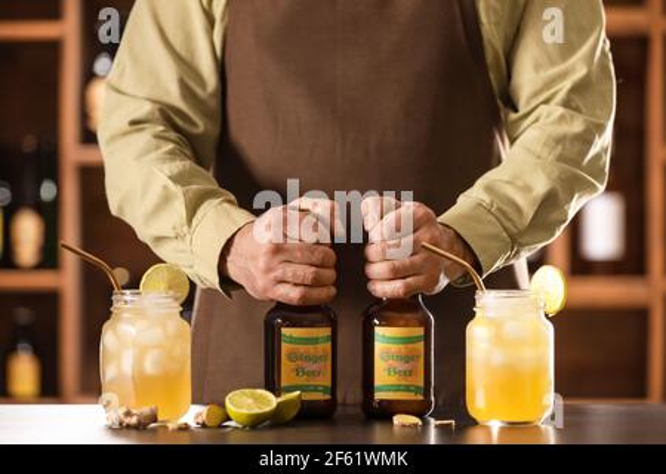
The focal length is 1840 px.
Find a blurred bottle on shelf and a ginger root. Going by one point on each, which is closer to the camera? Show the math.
Blurred bottle on shelf: at (34, 208), depth ≈ 351.0 cm
Ginger root: at (132, 418), depth ≈ 186.6 cm
Depths: 186.6 < 351.0
Answer: ginger root
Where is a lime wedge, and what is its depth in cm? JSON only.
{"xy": [250, 406], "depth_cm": 186.9}
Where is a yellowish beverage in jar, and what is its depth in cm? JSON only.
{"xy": [509, 359], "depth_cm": 188.6}
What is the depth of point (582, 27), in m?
2.310
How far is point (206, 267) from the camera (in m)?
2.132
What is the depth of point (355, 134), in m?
2.287
